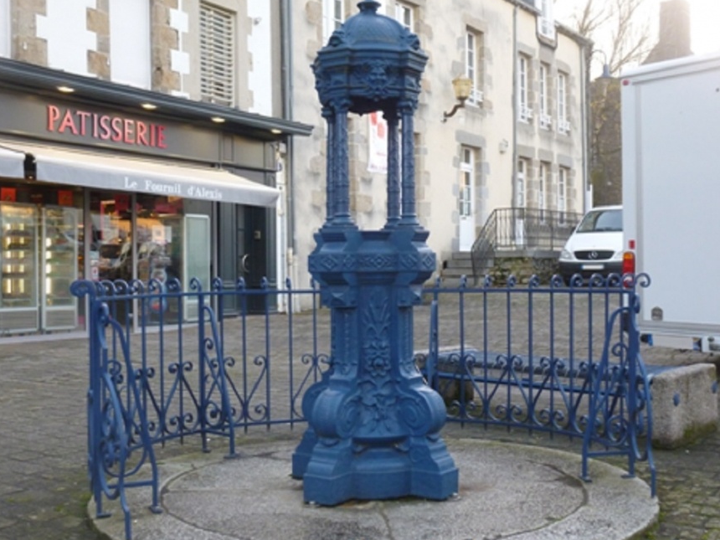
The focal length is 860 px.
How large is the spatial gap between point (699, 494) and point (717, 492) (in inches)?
4.7

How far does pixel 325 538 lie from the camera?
12.5 ft

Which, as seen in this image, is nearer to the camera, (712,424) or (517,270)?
(712,424)

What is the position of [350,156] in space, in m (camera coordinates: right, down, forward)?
(-0.21, -2.46, 18.63)

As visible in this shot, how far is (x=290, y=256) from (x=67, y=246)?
470cm

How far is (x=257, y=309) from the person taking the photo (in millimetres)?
16676

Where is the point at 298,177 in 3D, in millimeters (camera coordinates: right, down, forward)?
(-1240, -1871, 17343)

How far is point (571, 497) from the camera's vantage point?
14.6 ft

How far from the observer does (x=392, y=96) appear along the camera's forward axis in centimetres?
456

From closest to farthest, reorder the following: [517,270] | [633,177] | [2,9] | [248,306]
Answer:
[633,177] → [2,9] → [248,306] → [517,270]

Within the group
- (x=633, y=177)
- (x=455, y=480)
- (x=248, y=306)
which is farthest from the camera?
(x=248, y=306)

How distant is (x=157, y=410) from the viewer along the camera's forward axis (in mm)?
5536

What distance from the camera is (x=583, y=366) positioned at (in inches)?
243

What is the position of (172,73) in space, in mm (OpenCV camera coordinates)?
(-3125, -3285, 14402)

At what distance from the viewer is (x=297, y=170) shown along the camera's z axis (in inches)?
681

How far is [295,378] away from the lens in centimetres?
896

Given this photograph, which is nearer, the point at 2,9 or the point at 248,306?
the point at 2,9

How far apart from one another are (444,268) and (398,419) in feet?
56.2

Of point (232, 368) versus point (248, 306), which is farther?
point (248, 306)

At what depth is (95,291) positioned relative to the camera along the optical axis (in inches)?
167

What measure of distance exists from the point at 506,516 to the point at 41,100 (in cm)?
1048

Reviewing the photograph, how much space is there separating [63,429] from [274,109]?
11.1m

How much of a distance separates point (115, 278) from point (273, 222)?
11.5ft
